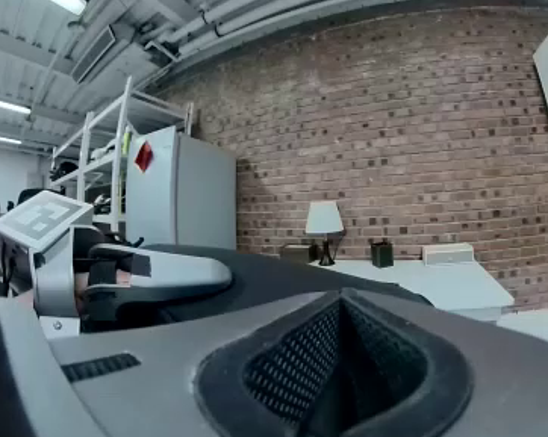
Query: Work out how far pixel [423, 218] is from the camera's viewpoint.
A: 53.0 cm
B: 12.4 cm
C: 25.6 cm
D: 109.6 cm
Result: D
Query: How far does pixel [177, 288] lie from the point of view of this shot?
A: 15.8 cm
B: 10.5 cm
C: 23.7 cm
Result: A
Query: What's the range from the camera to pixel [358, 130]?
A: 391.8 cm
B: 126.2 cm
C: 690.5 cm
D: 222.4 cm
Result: B
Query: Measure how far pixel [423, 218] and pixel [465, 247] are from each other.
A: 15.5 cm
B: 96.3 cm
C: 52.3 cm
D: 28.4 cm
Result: D
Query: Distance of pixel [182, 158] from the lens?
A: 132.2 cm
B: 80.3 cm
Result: A
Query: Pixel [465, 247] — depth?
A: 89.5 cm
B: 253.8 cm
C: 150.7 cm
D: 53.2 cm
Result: A
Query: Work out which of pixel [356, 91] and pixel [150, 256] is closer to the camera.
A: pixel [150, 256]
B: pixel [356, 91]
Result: A
